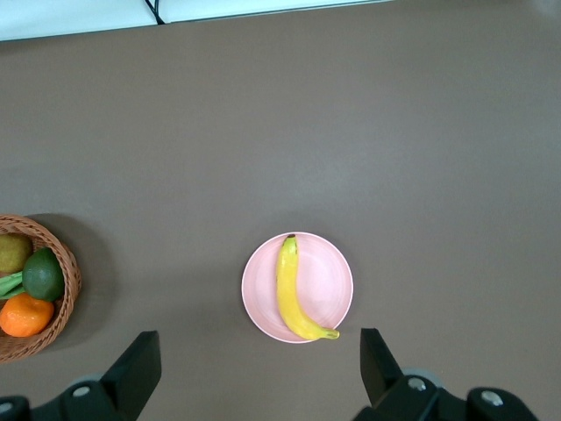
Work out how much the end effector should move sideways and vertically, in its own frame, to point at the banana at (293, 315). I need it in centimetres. Right: 3.3 cm, down: 16.9 cm.
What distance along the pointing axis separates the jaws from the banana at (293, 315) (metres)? 0.410 m.
